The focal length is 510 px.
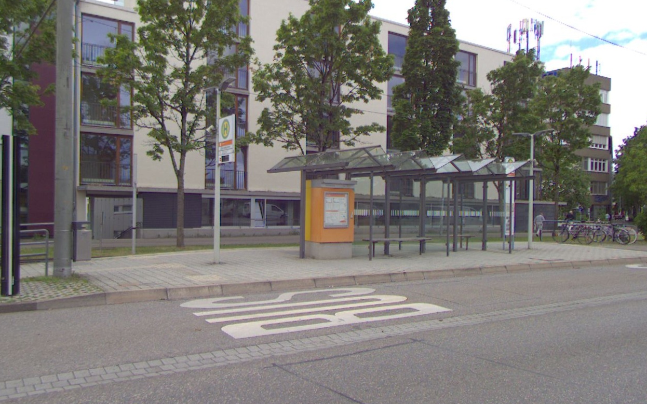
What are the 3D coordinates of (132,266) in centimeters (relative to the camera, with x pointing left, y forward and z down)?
(392, 1011, 128)

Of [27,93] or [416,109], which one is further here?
[416,109]

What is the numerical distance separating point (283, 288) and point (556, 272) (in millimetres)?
7347

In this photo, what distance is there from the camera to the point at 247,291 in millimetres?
8784

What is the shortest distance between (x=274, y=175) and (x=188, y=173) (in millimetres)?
5309

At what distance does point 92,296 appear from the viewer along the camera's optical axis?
7.41 meters

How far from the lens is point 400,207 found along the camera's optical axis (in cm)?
1560

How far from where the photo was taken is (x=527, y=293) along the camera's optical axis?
9.95 m

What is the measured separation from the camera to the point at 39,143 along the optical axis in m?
21.6

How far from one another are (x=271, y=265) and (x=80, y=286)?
4285mm

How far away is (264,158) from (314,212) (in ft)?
53.7

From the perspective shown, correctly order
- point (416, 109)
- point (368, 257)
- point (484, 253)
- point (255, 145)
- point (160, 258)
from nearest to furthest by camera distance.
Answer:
point (160, 258) < point (368, 257) < point (484, 253) < point (416, 109) < point (255, 145)

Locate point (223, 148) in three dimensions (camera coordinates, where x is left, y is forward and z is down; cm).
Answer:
(225, 1131, -116)

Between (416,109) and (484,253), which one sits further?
(416,109)

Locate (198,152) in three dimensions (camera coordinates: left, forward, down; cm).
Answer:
(663, 2648, -252)

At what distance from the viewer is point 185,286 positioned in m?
8.39

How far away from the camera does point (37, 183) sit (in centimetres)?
2160

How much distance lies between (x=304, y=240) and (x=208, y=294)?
557cm

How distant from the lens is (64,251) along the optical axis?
8922 millimetres

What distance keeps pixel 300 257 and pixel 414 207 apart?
189 inches

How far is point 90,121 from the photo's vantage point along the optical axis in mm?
23298

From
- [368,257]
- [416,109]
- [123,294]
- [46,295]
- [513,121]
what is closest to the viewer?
[46,295]

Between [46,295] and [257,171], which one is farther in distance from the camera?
[257,171]
